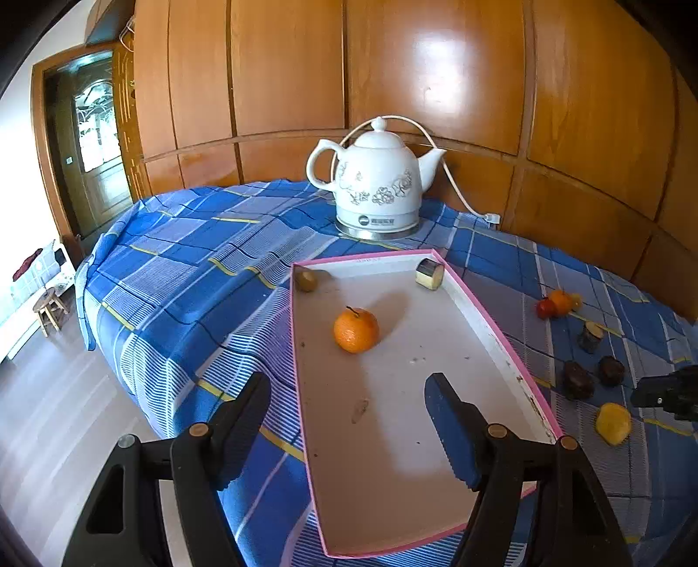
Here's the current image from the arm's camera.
Operator: Using depth, how far is the pink-rimmed white tray at <489, 325> from the small brown fruit at <306, 279>?
Robot: Estimated: 8.1 in.
Operator: Say whether the small brown fruit at <306, 279> sits closer to the lens than the white kettle at <376, 181> does.
Robot: Yep.
Operator: The point at <222, 292> closer than the pink-rimmed white tray at <489, 325>?
Robot: Nope.
Operator: What distance is there between the point at <244, 252> and the white kettle at <376, 181>?
Robot: About 9.0 in.
Operator: The point at <393, 498> or the point at <244, 252>, farther from camera?
Robot: That would be the point at <244, 252>.
Operator: Guess how far the point at <291, 497> is from the lens.
Robot: Somewhere near 6.1 in.
Operator: Camera-to-point at <569, 288> range?
Robot: Close to 13.3 in.
Operator: Find which of the point at <505, 361> and the point at <307, 90> lies farther from the camera.
Robot: The point at <307, 90>, by depth.
